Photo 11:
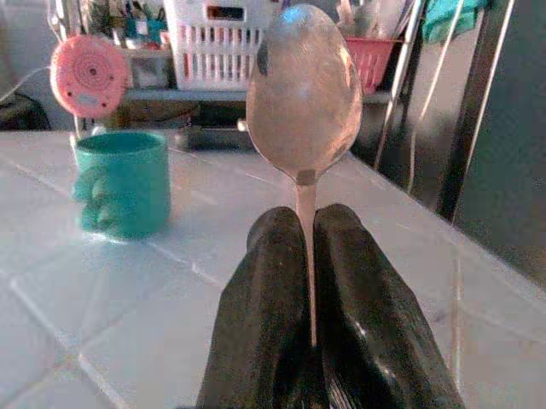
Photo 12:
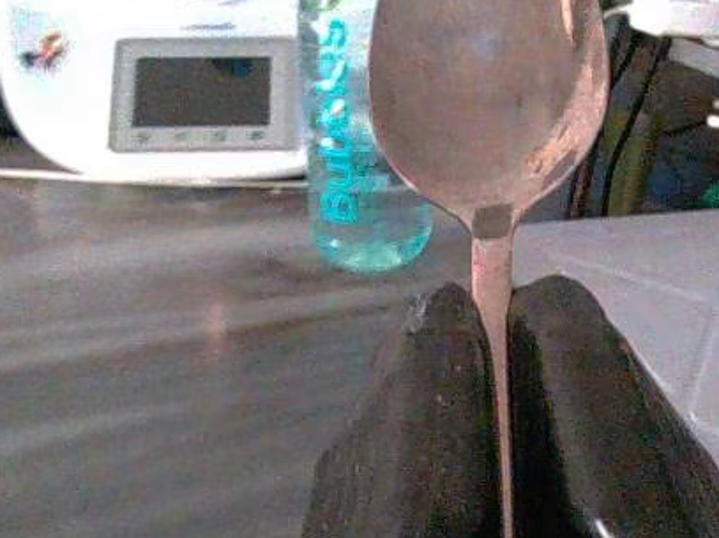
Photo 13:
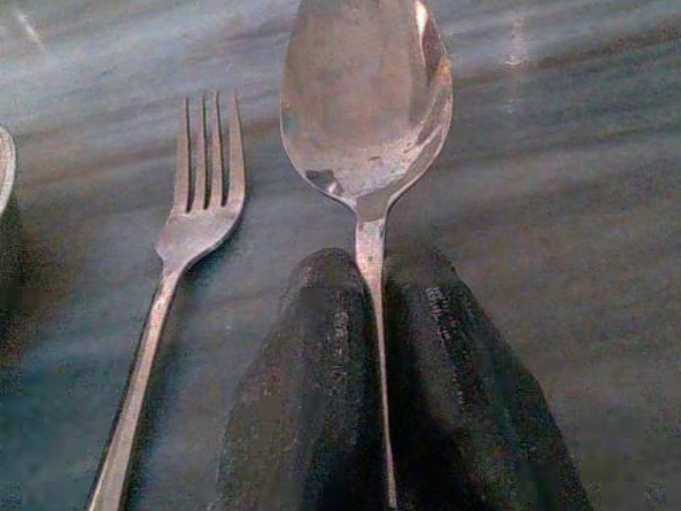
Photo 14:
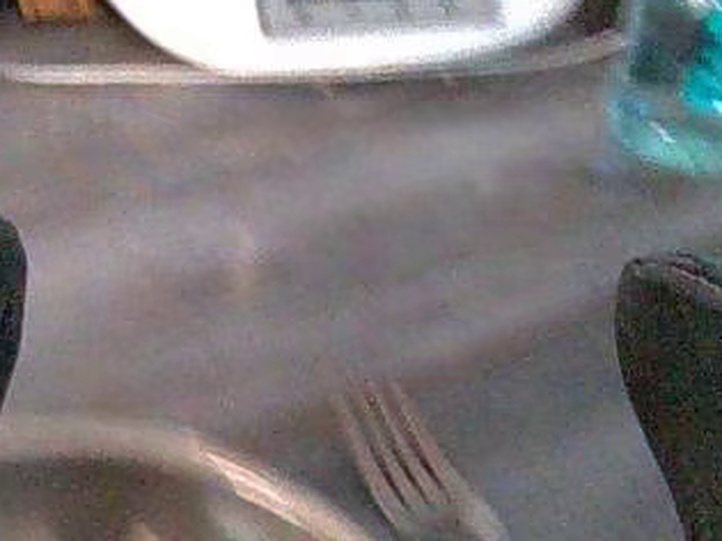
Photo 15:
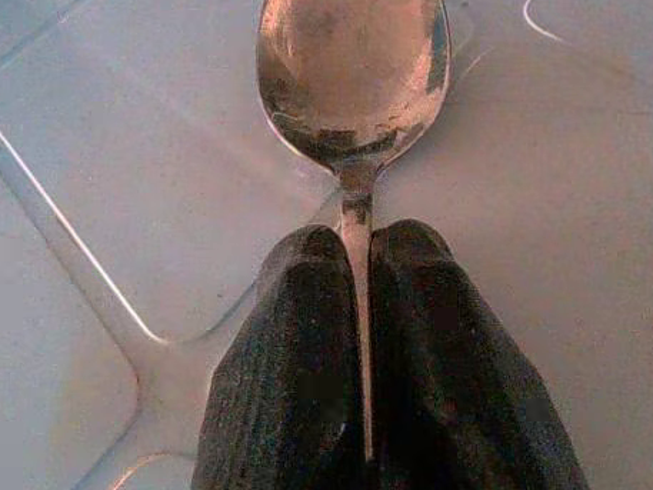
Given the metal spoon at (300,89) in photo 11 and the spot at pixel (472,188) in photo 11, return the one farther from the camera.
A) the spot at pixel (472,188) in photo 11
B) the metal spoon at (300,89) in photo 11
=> A
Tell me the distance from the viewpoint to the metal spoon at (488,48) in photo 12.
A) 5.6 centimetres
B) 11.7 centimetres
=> B
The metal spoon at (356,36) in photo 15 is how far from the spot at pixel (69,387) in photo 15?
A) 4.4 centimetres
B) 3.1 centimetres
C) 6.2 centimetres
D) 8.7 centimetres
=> D
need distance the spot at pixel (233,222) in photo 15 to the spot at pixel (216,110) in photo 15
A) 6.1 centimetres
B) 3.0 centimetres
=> B
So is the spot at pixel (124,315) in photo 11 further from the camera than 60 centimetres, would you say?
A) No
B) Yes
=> A
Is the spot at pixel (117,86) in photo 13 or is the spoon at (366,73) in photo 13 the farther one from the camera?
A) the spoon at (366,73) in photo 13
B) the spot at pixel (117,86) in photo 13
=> B
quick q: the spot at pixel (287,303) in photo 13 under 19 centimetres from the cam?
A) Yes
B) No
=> A
